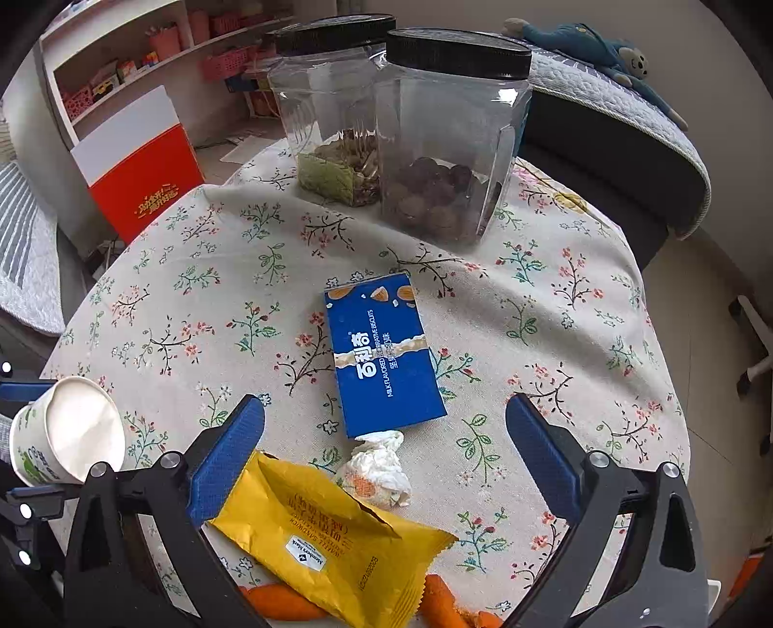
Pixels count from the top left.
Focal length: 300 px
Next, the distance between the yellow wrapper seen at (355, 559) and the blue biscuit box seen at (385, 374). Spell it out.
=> Ten centimetres
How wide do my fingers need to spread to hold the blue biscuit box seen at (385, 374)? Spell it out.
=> Five centimetres
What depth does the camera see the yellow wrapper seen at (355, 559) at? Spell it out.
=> Ten centimetres
